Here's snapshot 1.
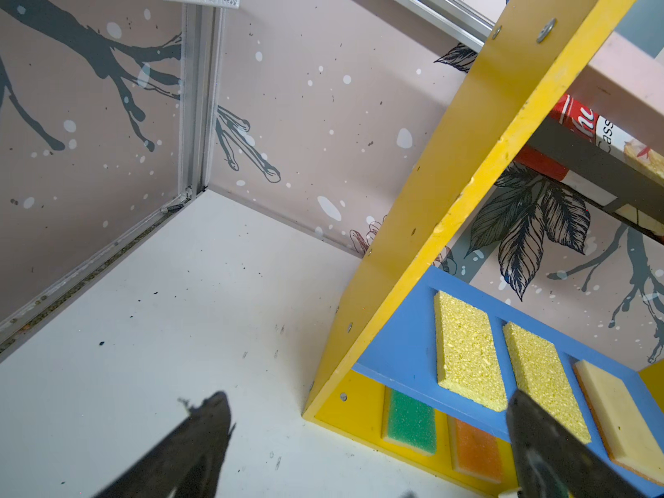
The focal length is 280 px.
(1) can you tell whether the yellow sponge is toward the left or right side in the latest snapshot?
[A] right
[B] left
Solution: A
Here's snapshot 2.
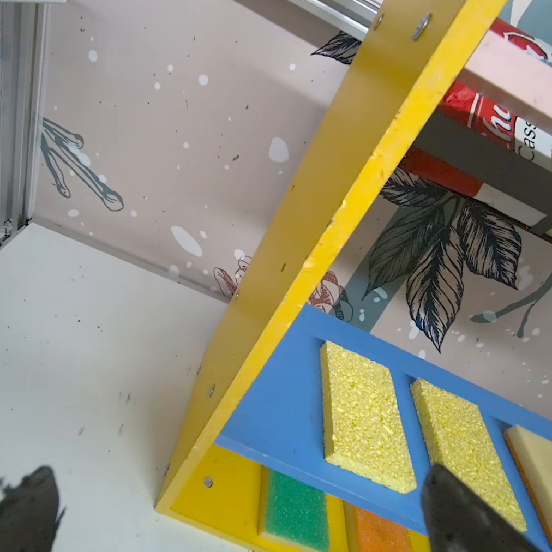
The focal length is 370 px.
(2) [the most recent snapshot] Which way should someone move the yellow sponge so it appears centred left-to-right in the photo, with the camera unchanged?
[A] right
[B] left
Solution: B
